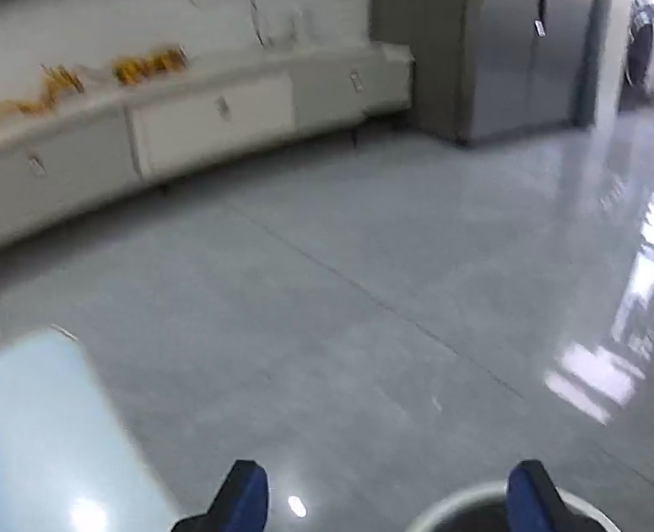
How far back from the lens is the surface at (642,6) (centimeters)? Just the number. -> 250.0
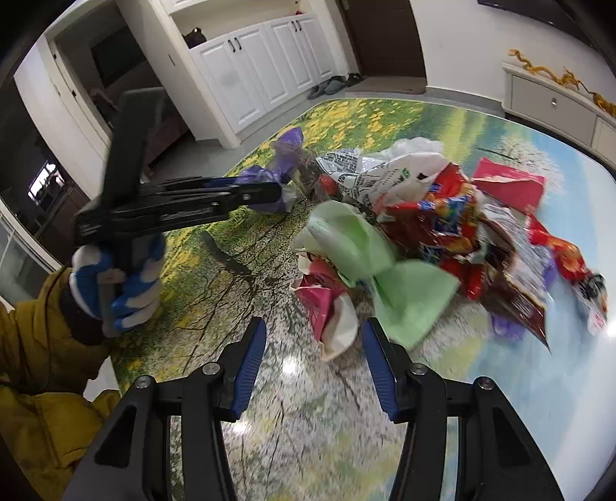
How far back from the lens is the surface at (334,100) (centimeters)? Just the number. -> 40.8
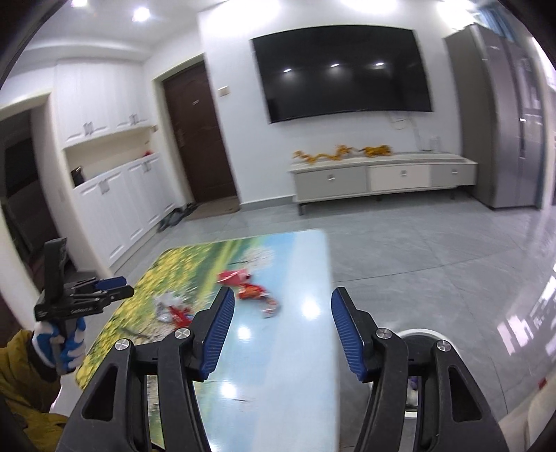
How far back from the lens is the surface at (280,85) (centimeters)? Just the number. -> 149.7
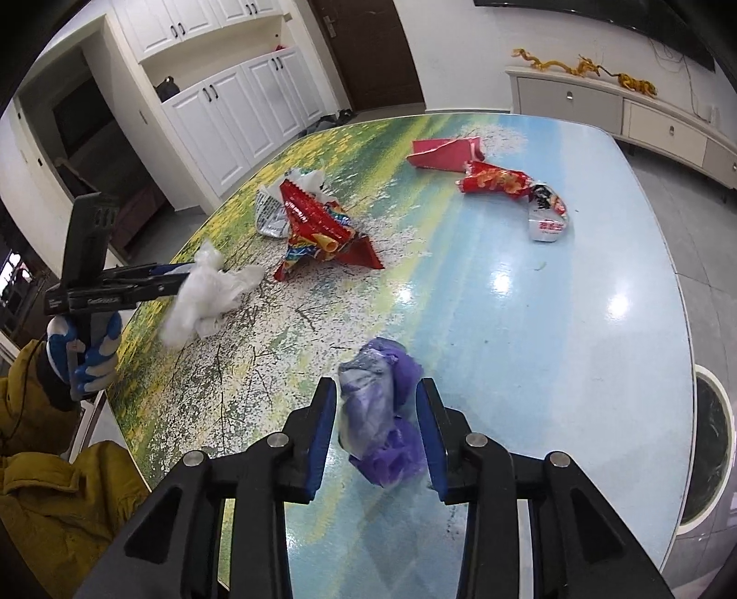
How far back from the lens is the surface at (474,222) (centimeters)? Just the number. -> 19.6
